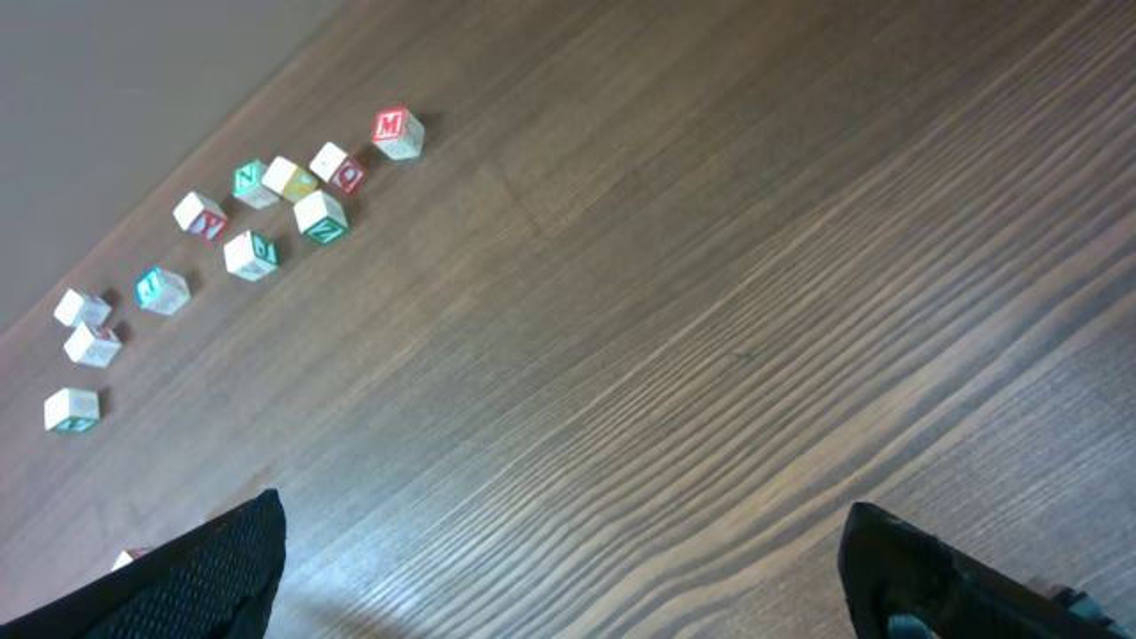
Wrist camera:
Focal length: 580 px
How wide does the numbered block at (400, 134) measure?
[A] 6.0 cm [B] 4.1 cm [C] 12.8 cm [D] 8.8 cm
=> B
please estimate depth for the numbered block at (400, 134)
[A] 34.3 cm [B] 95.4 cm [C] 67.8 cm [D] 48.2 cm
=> D
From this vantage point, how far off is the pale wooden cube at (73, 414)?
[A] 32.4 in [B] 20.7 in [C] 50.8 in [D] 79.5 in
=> B
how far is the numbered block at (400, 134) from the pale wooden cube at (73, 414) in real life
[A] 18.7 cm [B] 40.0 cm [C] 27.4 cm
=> B
